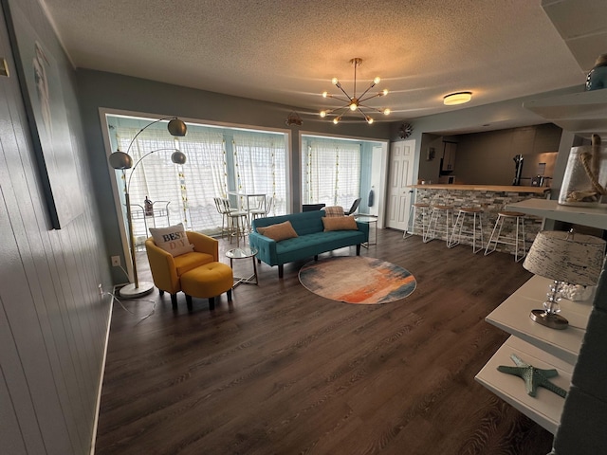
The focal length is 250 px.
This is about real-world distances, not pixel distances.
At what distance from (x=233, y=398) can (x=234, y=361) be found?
34 centimetres

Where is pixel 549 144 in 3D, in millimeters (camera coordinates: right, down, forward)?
(4958, -1672, 5012)

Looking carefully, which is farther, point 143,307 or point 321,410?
point 143,307

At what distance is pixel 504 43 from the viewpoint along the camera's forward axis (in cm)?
232

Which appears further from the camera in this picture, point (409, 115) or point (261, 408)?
point (409, 115)

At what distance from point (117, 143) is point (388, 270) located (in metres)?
5.40

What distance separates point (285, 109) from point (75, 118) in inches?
119

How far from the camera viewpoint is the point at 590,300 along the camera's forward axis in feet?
3.88

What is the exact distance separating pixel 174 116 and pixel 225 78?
0.94 metres

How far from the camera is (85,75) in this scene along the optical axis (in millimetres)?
2877

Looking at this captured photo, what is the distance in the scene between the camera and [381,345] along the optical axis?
216 cm

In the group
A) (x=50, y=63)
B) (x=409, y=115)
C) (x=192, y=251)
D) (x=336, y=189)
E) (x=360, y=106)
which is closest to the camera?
(x=50, y=63)

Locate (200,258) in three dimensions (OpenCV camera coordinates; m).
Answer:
(-1.22, 0.37, 2.95)

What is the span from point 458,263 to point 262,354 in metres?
3.46

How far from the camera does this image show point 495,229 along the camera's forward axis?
4.59 m

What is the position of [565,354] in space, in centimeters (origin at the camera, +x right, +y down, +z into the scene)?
(95, 46, 90)

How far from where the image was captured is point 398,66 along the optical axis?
9.27 feet

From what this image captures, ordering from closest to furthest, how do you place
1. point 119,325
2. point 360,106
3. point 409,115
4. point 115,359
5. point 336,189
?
point 115,359, point 119,325, point 360,106, point 409,115, point 336,189

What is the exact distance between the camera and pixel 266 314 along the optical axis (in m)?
2.64

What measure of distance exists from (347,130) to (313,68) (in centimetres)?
272

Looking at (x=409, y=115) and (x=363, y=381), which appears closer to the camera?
(x=363, y=381)

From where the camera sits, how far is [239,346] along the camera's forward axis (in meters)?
2.15

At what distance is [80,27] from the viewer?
2.07 metres
